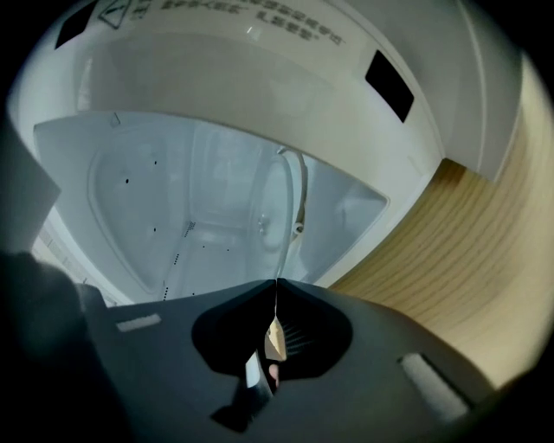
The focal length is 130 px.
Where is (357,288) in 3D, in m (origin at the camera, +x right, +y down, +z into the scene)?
(0.069, 0.059, 0.095)

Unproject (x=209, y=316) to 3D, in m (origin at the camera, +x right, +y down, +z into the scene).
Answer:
(-0.032, 0.044, 0.048)

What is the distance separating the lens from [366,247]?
0.070 metres

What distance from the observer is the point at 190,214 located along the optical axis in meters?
0.322

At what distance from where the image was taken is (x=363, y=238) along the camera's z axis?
63 mm

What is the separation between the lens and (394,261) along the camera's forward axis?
0.237 feet

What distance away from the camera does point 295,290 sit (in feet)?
0.270

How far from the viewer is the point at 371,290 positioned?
84mm

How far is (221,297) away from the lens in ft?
0.215

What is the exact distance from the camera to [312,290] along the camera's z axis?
3.20 inches

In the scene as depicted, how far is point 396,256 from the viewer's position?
71mm
